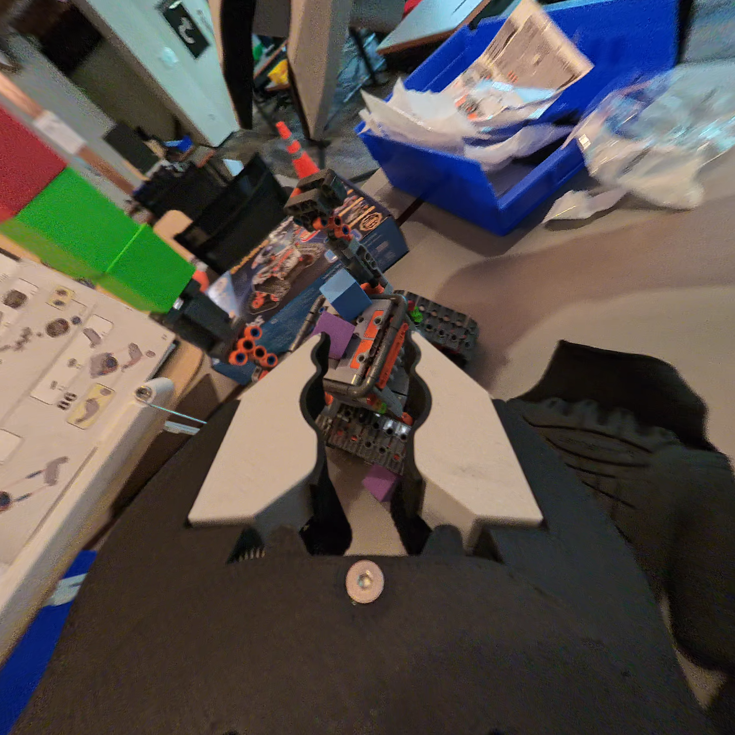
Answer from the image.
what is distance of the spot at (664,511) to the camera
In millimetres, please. 169 millimetres
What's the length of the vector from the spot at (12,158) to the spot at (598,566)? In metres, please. 0.180 metres
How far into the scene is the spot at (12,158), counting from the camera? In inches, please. 3.6 inches
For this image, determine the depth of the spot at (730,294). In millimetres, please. 226 millimetres
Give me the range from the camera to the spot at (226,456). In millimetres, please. 75 millimetres
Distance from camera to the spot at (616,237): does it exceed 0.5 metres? no
